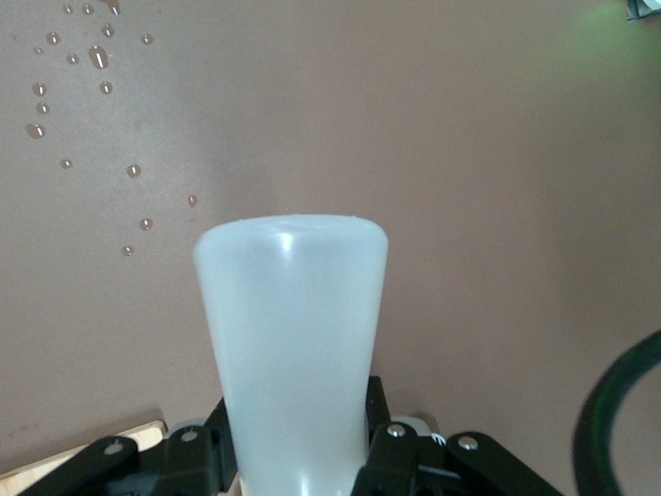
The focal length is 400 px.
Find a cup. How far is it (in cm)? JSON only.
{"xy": [292, 283], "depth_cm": 11.8}
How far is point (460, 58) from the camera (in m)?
0.412
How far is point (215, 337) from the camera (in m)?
0.129
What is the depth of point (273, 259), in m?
0.118
